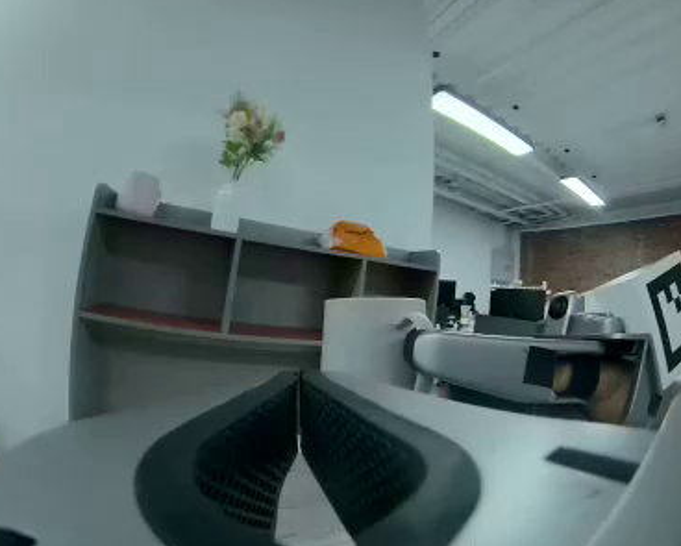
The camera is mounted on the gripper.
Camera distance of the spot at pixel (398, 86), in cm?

About 90.9 centimetres from the camera.

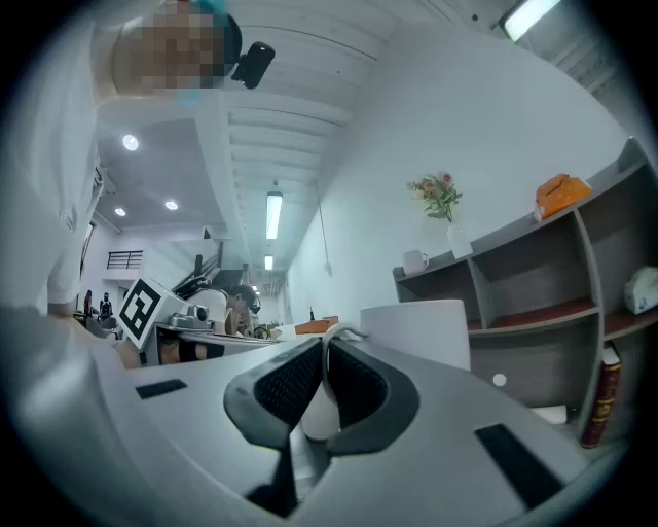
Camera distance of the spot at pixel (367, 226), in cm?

About 106.4 centimetres from the camera.

